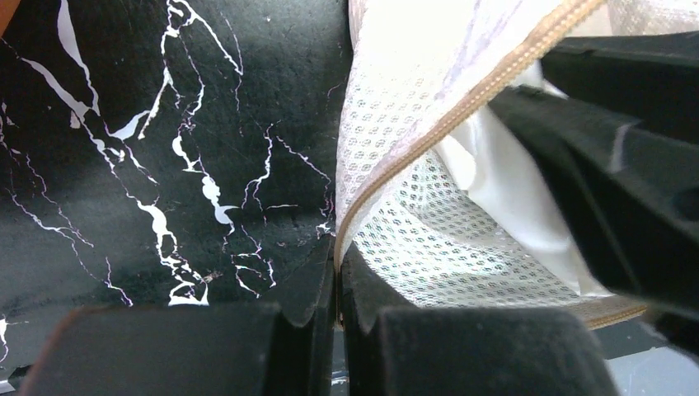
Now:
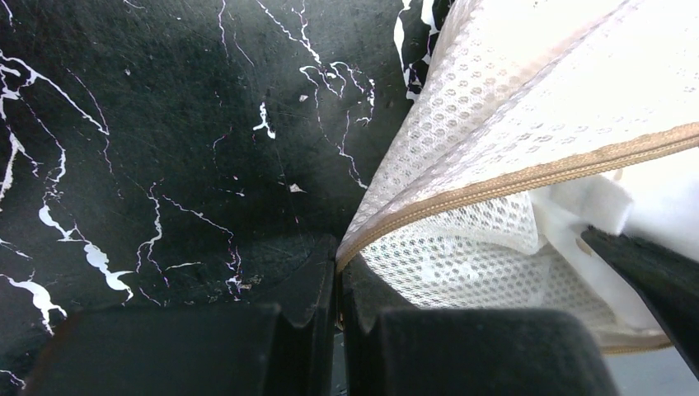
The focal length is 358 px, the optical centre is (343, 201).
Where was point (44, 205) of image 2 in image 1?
[178, 136]
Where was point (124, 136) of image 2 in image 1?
[255, 77]
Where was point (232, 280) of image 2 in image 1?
[322, 226]
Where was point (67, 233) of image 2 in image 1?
[191, 163]
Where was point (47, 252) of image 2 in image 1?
[172, 180]
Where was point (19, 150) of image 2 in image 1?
[168, 83]
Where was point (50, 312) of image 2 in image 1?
[164, 237]
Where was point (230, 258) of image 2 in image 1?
[324, 204]
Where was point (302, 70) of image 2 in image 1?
hidden
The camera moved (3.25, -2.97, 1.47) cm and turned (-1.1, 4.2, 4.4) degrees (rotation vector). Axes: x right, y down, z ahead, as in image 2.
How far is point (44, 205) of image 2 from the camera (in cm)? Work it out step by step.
Match in image 1: (178, 136)
Lens distortion: small
Without the rotation = (178, 136) rotated by (1.1, -4.2, -4.4) degrees = (139, 141)
Disparity in x = 139 - 44 = 95 px
Pixels from centre = 139 - 343 = -204 px
Depth = (focal length · move right - pixels from centre · move ahead) / disparity = (358 · 3.25 - (-204) · 1.47) / 95 = (1163.5 - (-299.88)) / 95 = 1463.38 / 95 = 15.4 cm
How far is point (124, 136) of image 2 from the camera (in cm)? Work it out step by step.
Match in image 1: (255, 77)
Lens distortion: small
Without the rotation = (255, 77) rotated by (1.1, -4.2, -4.4) degrees = (216, 75)
Disparity in x = 216 - 124 = 92 px
Pixels from centre = 216 - 343 = -127 px
Depth = (focal length · move right - pixels from centre · move ahead) / disparity = (358 · 3.25 - (-127) · 1.47) / 92 = (1163.5 - (-186.69)) / 92 = 1350.19 / 92 = 14.7 cm
